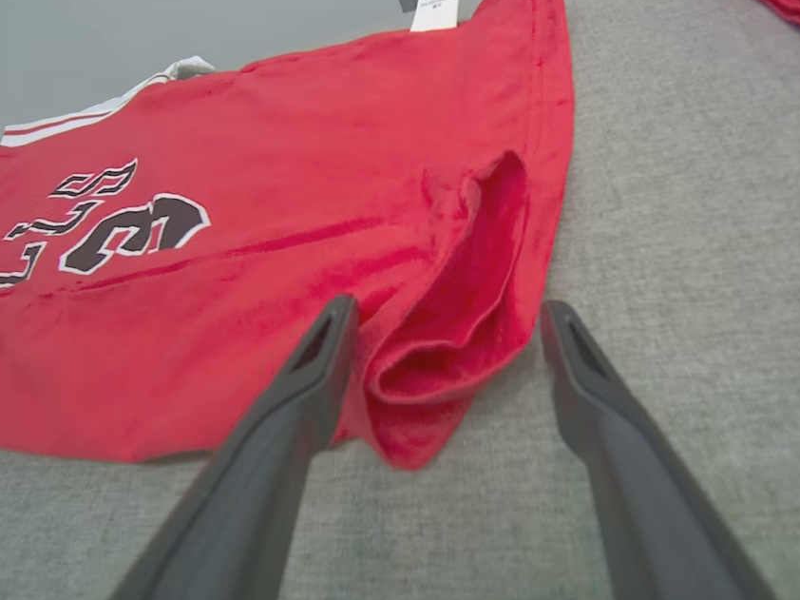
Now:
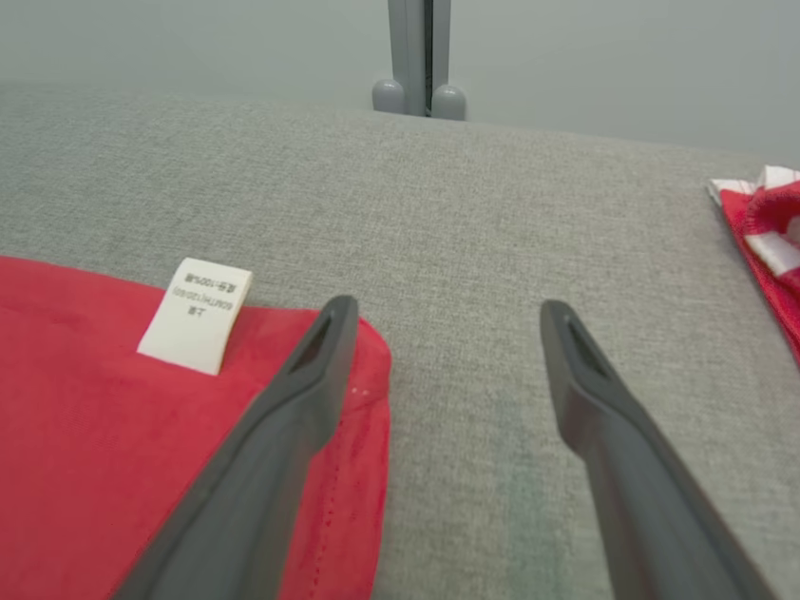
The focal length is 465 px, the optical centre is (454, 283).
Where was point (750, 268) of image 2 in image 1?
out of view
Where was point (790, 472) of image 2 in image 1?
[780, 72]
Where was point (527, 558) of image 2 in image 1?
[583, 166]
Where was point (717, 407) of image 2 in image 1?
[713, 58]
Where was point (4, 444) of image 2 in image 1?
[227, 220]
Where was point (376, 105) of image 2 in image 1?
hidden
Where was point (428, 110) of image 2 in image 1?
hidden
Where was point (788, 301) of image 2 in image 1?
out of view
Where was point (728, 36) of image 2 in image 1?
out of view
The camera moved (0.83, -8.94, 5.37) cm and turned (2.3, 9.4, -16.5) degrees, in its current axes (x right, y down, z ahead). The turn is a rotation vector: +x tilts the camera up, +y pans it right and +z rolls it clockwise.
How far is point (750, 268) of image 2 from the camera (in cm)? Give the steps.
Match in image 1: out of view, so can't triangulate
Depth ≈ 18.3 cm
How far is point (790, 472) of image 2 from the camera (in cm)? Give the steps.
Match in image 1: (780, 72)
Lens distortion: too large to triangulate
Depth ≈ 12.7 cm
